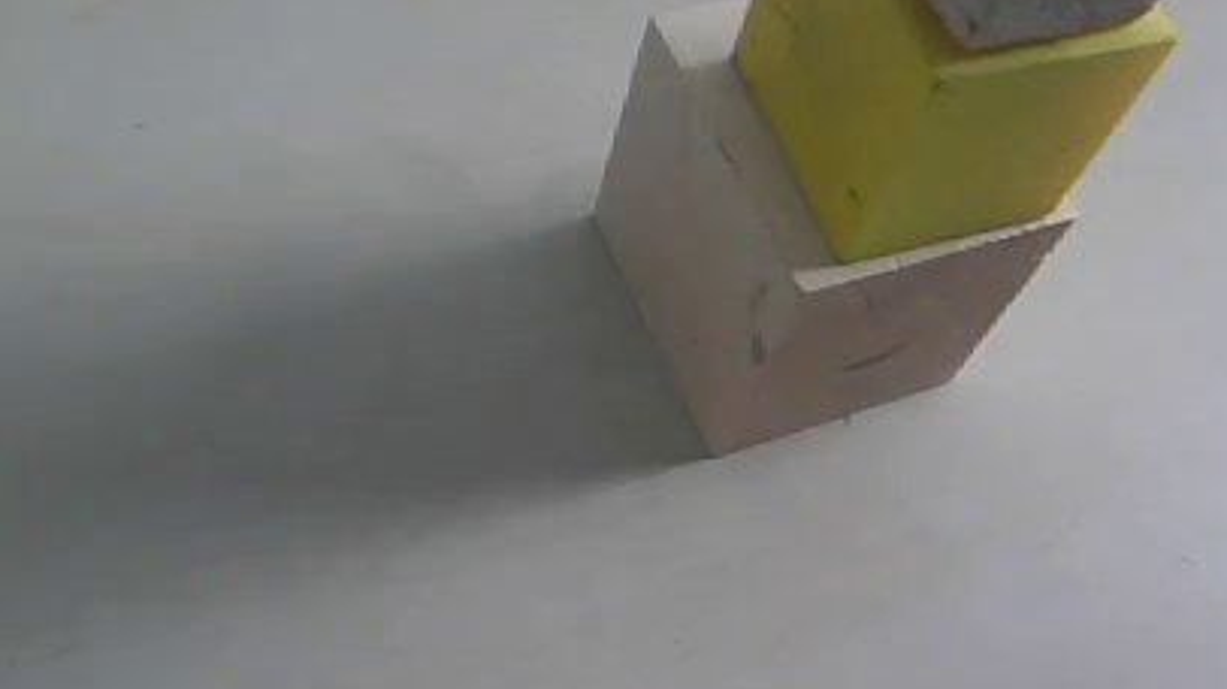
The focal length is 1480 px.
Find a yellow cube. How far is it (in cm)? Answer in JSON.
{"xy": [917, 137], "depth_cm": 29.3}
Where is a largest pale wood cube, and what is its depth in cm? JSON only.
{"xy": [781, 339], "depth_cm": 34.2}
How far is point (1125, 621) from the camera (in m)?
0.406
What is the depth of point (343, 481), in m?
0.355
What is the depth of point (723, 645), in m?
0.366
